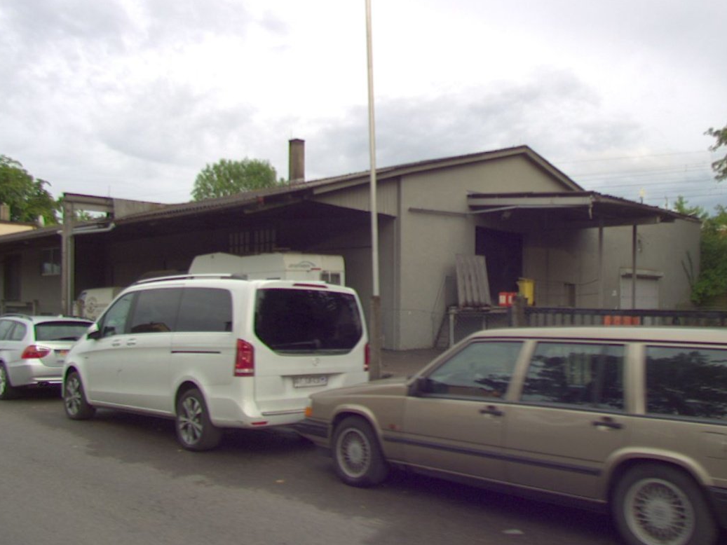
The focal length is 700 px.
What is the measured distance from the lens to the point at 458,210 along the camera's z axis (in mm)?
22074

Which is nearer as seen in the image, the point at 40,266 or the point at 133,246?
the point at 133,246

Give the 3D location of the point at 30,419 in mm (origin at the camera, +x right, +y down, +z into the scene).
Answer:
(-4636, 2012, 10285)

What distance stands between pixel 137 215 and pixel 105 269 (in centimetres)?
1318

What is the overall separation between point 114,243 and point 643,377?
32035 mm

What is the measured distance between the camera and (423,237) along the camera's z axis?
2091 cm

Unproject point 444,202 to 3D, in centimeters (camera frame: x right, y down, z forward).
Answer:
(257, -213, 2165)

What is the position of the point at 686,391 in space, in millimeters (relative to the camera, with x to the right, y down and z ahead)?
(1951, 697, 4029)

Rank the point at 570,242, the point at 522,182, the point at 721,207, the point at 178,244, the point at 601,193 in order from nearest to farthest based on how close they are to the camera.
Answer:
the point at 601,193 < the point at 522,182 < the point at 570,242 < the point at 178,244 < the point at 721,207

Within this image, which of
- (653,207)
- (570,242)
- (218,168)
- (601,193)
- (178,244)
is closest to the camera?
(601,193)

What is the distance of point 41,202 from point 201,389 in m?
65.7

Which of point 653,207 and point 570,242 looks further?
point 570,242

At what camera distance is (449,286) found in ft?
71.2

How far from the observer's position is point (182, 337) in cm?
793

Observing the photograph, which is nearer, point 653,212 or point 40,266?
point 653,212

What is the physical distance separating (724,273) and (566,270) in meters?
14.2

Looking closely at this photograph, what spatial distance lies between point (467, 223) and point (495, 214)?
1.46 m

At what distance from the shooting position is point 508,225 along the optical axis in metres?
23.9

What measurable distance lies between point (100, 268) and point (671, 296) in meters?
27.7

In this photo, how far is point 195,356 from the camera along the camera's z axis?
7.71 m

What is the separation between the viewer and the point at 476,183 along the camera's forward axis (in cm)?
2279

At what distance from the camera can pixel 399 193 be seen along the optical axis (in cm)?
2035

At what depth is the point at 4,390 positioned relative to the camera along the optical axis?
12.3m
